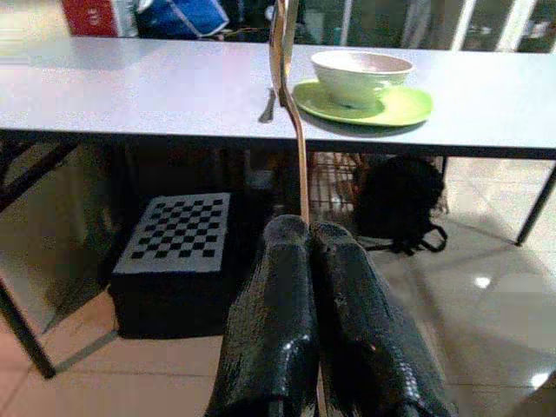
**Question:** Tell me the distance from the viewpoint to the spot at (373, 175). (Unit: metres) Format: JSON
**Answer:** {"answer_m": 1.177}

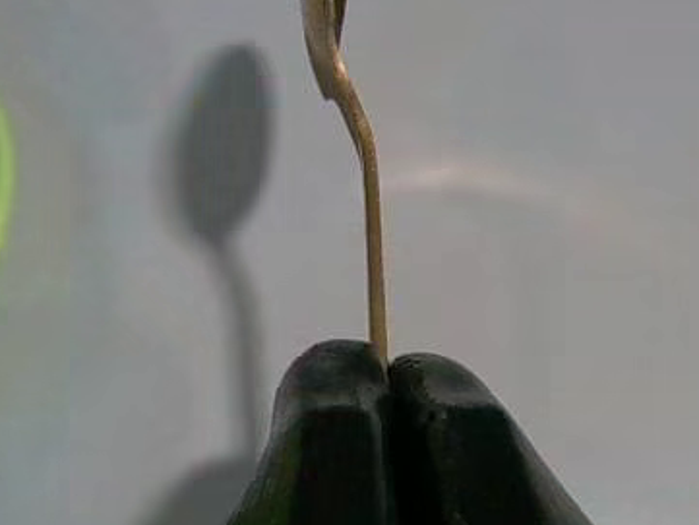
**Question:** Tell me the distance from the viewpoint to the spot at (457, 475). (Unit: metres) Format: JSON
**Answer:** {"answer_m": 0.069}

